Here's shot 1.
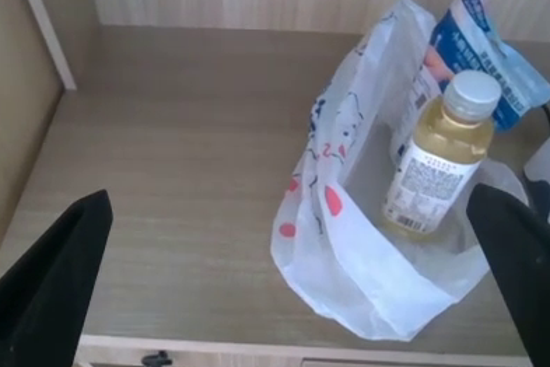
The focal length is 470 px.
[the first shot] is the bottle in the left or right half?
Right
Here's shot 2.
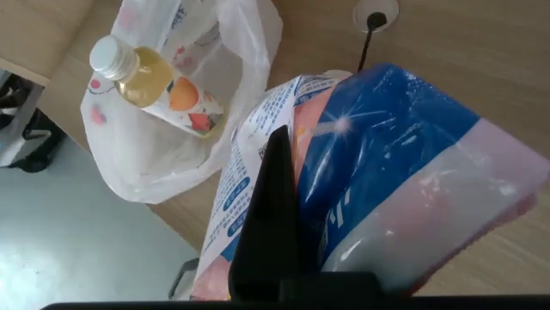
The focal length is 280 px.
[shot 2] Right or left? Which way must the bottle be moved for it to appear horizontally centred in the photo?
Right
